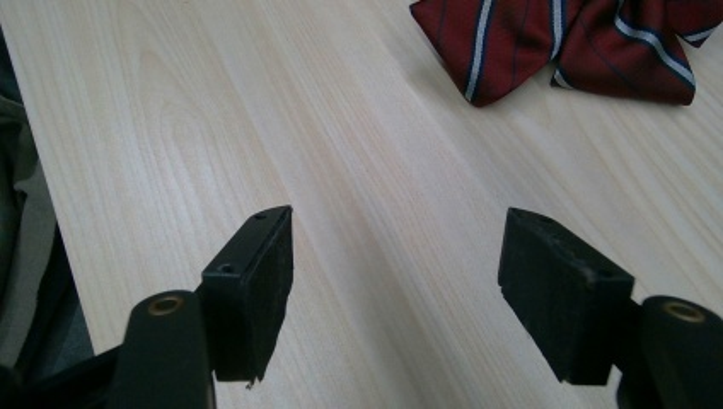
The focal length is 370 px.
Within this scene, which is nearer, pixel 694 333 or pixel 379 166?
pixel 694 333

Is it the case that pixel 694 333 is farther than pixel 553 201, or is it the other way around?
pixel 553 201

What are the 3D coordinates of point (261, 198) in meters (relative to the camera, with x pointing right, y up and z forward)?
(-0.048, 0.003, 0.180)

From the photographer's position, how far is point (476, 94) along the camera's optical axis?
18.2cm

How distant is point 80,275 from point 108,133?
0.07 meters

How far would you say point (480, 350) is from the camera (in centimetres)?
15.8

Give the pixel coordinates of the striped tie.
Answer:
[563,43]

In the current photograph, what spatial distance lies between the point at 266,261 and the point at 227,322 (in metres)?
0.01

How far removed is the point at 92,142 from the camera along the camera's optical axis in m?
0.19

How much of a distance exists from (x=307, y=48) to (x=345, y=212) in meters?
0.10

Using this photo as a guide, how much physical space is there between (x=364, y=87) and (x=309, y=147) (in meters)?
0.04

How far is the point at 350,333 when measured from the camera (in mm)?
162

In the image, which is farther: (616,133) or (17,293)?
(17,293)

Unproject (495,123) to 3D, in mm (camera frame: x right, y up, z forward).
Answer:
(68, 41, 187)

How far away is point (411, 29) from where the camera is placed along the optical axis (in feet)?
0.67

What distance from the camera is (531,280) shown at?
87 mm

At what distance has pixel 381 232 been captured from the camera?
174mm

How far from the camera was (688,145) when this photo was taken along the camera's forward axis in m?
0.18
